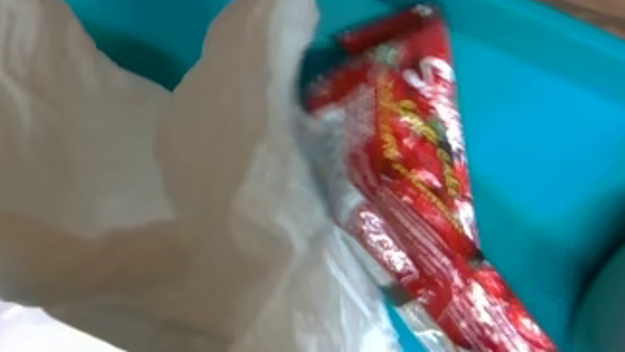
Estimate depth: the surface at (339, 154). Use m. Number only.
0.18
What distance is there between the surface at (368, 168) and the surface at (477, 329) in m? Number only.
0.06
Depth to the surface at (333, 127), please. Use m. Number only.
0.18
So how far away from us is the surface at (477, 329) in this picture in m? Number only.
0.19
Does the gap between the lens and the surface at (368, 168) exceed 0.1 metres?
Yes
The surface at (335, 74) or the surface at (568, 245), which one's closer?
surface at (335, 74)
